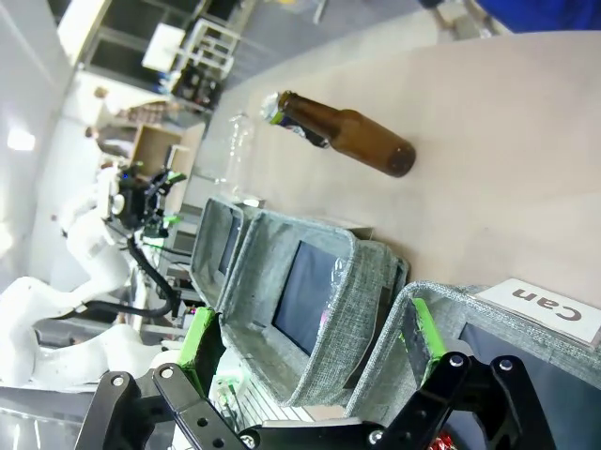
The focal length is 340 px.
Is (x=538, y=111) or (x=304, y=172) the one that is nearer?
(x=538, y=111)

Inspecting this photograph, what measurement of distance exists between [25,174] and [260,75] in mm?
3308

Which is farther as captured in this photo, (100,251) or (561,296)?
(100,251)

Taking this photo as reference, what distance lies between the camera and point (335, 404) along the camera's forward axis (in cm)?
39.5

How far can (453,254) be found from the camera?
1.175 ft

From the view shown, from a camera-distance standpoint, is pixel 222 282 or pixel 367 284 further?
pixel 222 282

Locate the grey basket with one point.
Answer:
[394,346]

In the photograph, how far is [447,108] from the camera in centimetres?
39.9

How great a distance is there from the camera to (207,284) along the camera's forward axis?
0.84 m

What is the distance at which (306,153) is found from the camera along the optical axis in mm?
665

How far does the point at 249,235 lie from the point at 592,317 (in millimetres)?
517

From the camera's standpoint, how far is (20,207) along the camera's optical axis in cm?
337.4

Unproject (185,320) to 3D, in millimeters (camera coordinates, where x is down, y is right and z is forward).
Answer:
(646, -844, 2341)

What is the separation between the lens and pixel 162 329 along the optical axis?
86.65 inches

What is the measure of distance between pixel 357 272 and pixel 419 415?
27.9 cm

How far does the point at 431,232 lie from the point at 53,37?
4.99m

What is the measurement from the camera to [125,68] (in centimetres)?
439.7

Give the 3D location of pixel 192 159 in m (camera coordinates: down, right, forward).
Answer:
(-0.490, -0.744, 2.215)
